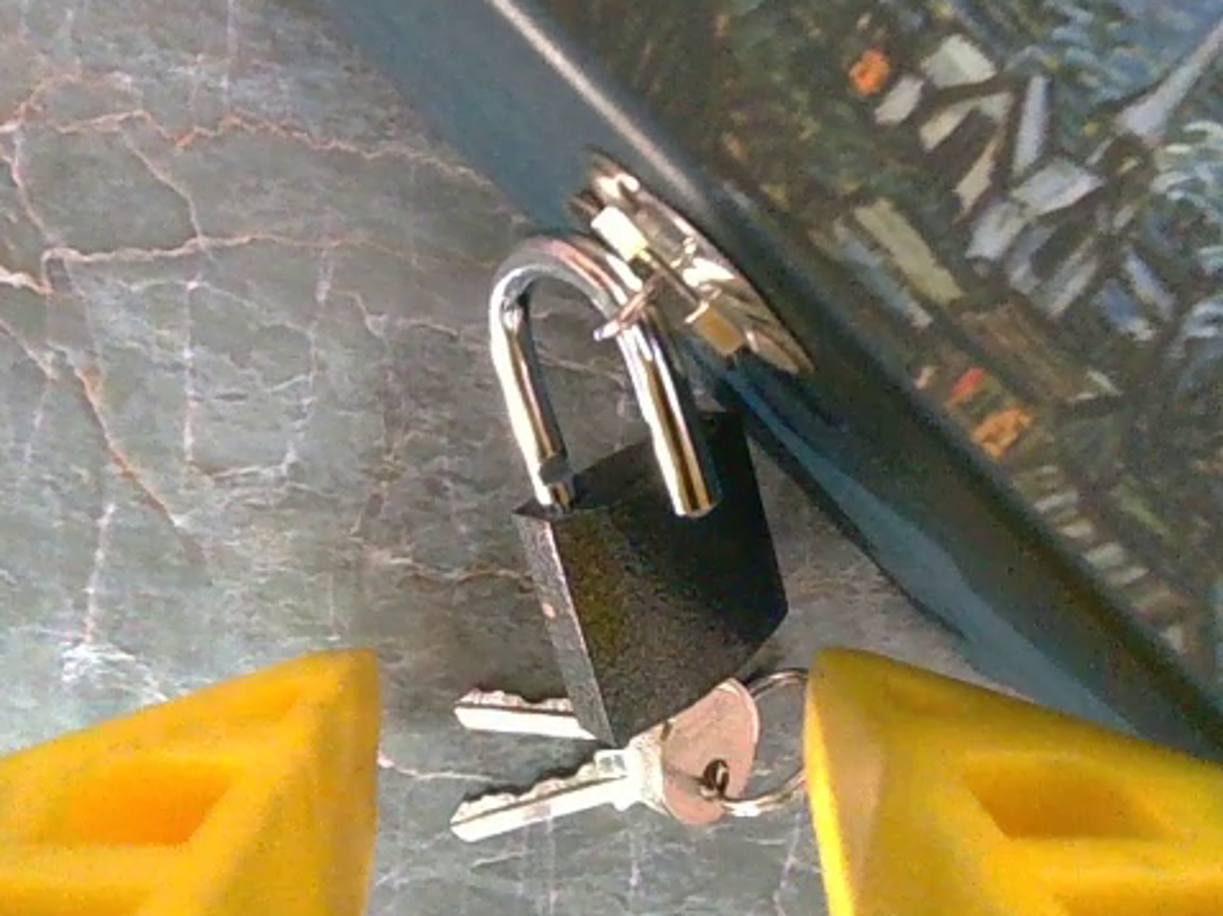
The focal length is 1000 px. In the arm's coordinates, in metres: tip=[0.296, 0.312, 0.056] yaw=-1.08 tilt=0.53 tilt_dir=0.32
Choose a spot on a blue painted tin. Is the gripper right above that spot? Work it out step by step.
Blue painted tin: at (994, 52)
Spot straight below the gripper: (589, 673)
Offset right in the image ≈ 0.024 m
Offset up in the image ≈ 0.051 m
Image right, in the arm's axes = (cos(yaw), sin(yaw)) = (cos(-1.08), sin(-1.08)) = (0.471, -0.882)
Image up, in the arm's axes = (-sin(yaw), cos(yaw)) = (0.882, 0.471)
Move = offset right × image right + offset up × image up = 0.024 × (0.471, -0.882) + 0.051 × (0.882, 0.471) = (0.056, 0.003) m
Goal = tip + move = (0.296, 0.312) + (0.056, 0.003) = (0.352, 0.315) m
Distance to move = √(0.056² + 0.003²) = 0.056 m
Lined up (within 0.02 m)? 0.056 ≥ 0.02, so no
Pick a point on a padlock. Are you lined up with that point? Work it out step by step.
Padlock: at (648, 589)
Spot straight below the gripper: (589, 673)
Offset right in the image ≈ 0.006 m
Offset up in the image ≈ 0.008 m
Image right, in the arm's axes = (cos(yaw), sin(yaw)) = (cos(-1.08), sin(-1.08)) = (0.471, -0.882)
Image up, in the arm's axes = (-sin(yaw), cos(yaw)) = (0.882, 0.471)
Move = offset right × image right + offset up × image up = 0.006 × (0.471, -0.882) + 0.008 × (0.882, 0.471) = (0.010, -0.002) m
Goal = tip + move = (0.296, 0.312) + (0.010, -0.002) = (0.306, 0.310) m
Distance to move = √(0.010² + (-0.002)²) = 0.010 m
Lined up (within 0.02 m)? 0.010 < 0.02, so yes
